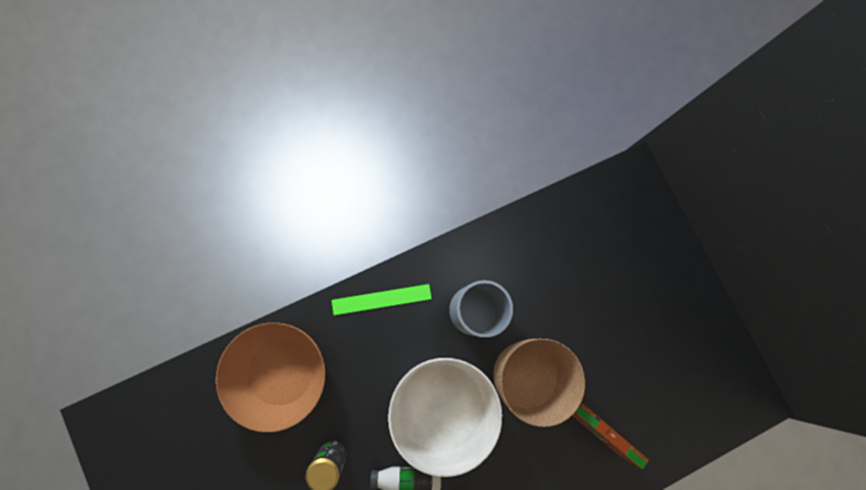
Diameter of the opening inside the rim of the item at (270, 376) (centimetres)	18.4 centimeters
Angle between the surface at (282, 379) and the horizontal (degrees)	0°
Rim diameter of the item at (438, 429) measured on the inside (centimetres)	19.2 centimeters
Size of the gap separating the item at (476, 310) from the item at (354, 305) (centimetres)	4.0 centimeters
